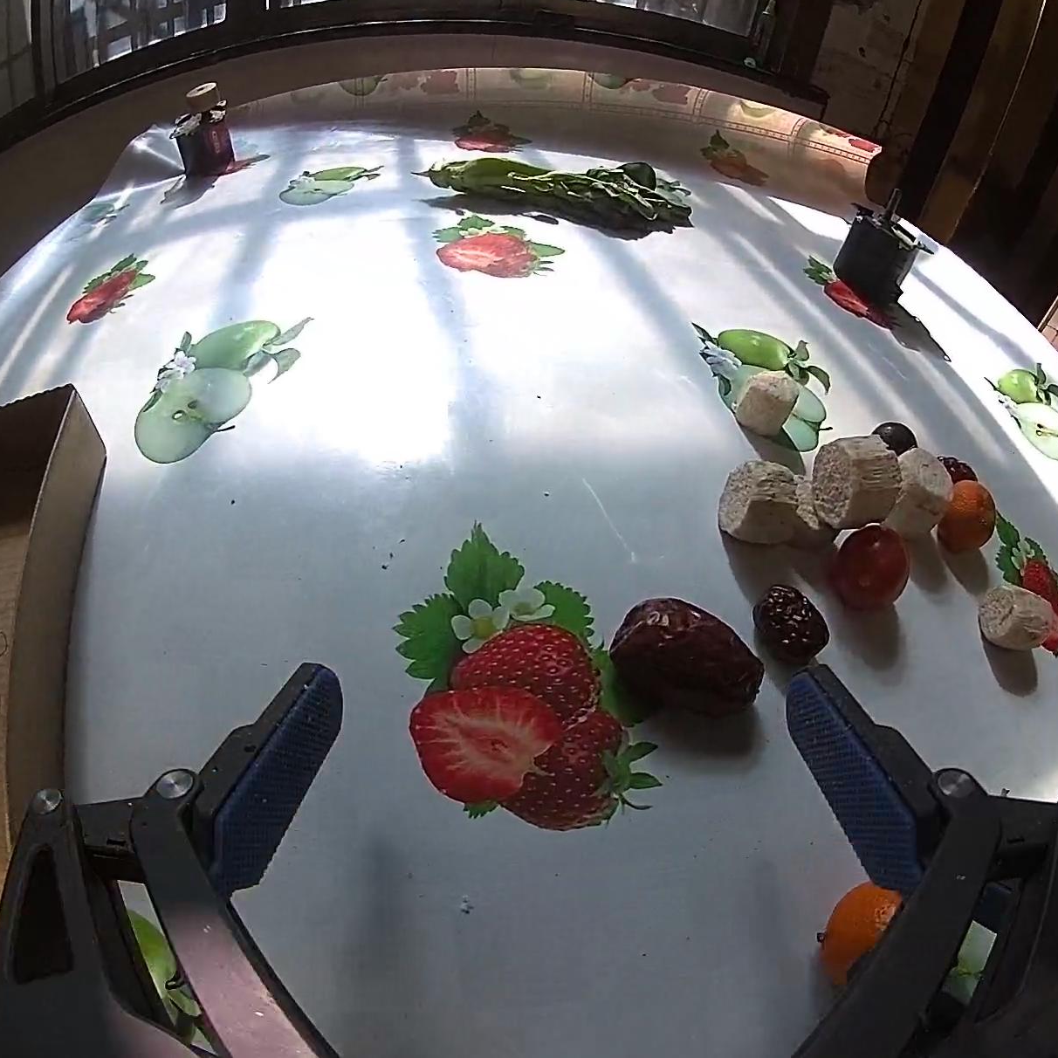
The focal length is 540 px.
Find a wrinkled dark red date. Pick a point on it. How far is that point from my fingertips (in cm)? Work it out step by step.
Where the fingertips would meet: at (564, 651), depth ≈ 13.1 cm
Wrinkled dark red date: at (671, 649), depth ≈ 13.3 cm
Forward = object depth − fingertip depth = 13.3 − 13.1 = 0.2 cm
Right of the fingertips ≈ 2.8 cm
Down from the fingertips ≈ 0.1 cm
Total distance = √(forward² + right² + down²) = √(0.2² + 2.8² + 0.1²) = 2.8 cm
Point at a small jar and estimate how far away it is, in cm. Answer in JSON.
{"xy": [201, 133], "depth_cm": 33.2}
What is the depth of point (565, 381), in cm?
22.1
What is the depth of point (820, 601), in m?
0.175
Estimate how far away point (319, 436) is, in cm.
18.6
